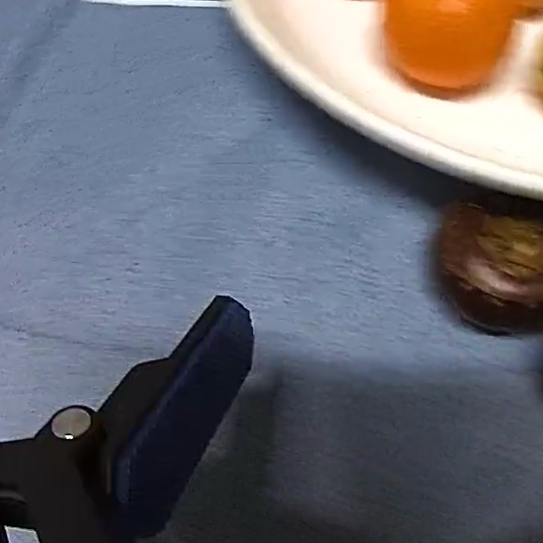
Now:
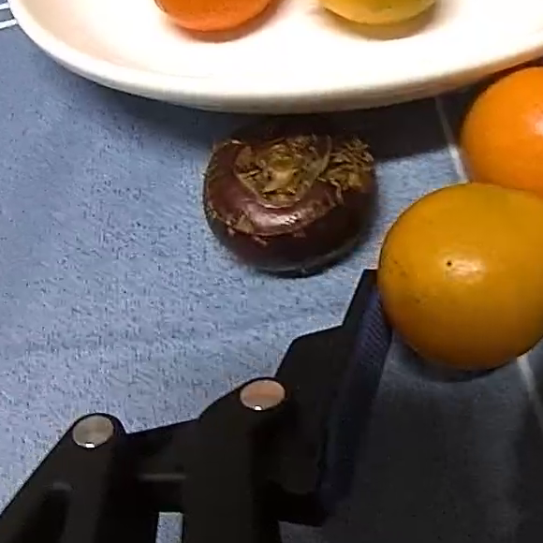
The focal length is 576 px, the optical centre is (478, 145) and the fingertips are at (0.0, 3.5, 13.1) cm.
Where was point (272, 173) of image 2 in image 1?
[514, 246]
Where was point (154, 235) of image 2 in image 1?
[367, 275]
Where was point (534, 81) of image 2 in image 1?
out of view
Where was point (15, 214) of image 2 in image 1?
[198, 214]
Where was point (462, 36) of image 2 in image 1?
out of view
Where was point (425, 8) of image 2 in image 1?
out of view
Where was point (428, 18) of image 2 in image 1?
out of view
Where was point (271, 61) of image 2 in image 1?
[499, 136]
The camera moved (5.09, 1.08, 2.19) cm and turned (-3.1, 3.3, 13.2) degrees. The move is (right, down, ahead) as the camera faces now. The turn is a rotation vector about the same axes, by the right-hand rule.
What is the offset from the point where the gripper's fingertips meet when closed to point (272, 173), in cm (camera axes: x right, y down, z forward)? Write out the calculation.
Same point in image 1: (514, 246)
Lens distortion: small
Without the rotation = (514, 246) rotated by (3.1, -3.3, -13.2) degrees = (499, 207)
Shift in x = 499 − 272 = 227 px
Pixels from centre = 499 − 478 = 21 px
Depth = (focal length × move right − pixels from centre × move ahead) ÷ shift = (576 × 5.09 − 21 × 2.19) ÷ 227 = (2931.84 − 45.99) ÷ 227 = 2885.85 ÷ 227 = 12.7 cm
Right of the camera ≈ -4.7 cm
Down from the camera ≈ 0.6 cm
Offset = (right, down, depth) − fingertips = (-4.7, 0.6, 12.7) − (0.0, 3.5, 13.1) = (-4.7, -2.9, -0.4) cm
Is that point where the fingertips would close? no
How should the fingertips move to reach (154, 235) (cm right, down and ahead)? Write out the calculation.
Same point in image 1: (367, 275)
Lens distortion: too large to triangulate
Estimated depth ≈ 12.9 cm
Right of the camera ≈ -8.2 cm
Down from the camera ≈ 2.3 cm
Offset = (right, down, depth) − fingertips = (-8.2, 2.3, 12.9) − (0.0, 3.5, 13.1) = (-8.2, -1.2, -0.2) cm
Is that point where the fingertips would close? no
